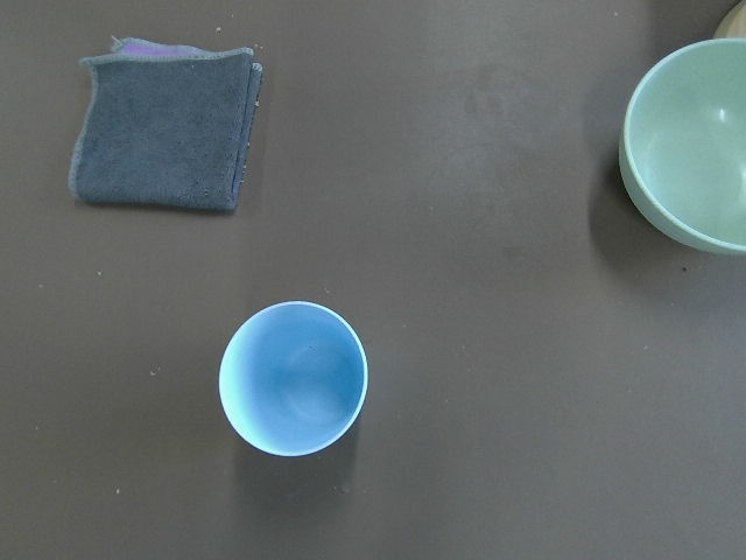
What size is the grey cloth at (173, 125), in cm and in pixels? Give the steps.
Physical size ≈ 12.5 cm
Edge pixels: (85, 118), (249, 132)
Size in the image = √((249 - 85)² + (132 - 118)²) = 165 px
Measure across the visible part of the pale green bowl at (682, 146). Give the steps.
Physical size ≈ 11.8 cm
Edge pixels: (682, 48), (682, 242)
Size in the image = 242 - 48 = 194 px
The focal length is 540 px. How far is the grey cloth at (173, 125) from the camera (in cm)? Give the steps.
Depth = focal length · physical size / size in the image = 540 · 12.5 / 165 = 40.9 cm
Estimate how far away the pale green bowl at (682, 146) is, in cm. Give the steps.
Depth = focal length · physical size / size in the image = 540 · 11.8 / 194 = 32.8 cm
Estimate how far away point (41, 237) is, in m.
0.394
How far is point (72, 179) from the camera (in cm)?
38.6
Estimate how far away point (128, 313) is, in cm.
37.5
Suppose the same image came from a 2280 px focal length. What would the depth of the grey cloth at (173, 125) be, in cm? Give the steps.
Depth = focal length · physical size / size in the image = 2280 · 12.5 / 165 = 172.7 cm
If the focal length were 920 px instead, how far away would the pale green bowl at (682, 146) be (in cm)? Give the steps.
Depth = focal length · physical size / size in the image = 920 · 11.8 / 194 = 56.0 cm
